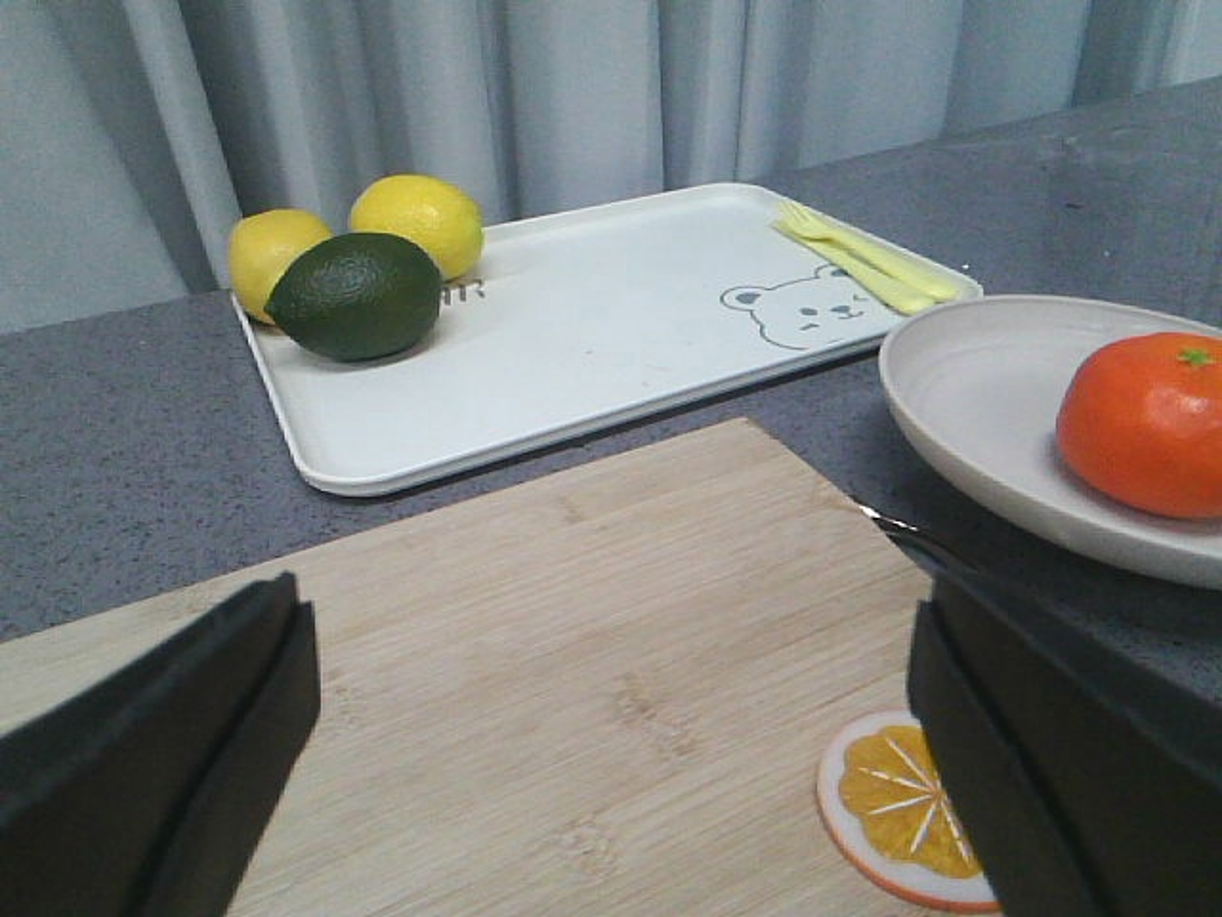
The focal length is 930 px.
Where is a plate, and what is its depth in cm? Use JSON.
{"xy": [978, 371], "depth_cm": 45.1}
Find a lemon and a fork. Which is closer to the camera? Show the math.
Lemon: pixel (430, 211), depth ≈ 54.4 cm
Fork: pixel (812, 228), depth ≈ 62.1 cm
Compare the depths: 54.4 < 62.1
Closer to the camera: lemon
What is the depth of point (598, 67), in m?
0.667
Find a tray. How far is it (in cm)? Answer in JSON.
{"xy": [625, 310], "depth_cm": 54.1}
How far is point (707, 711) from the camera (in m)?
0.271
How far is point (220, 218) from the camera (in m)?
0.587
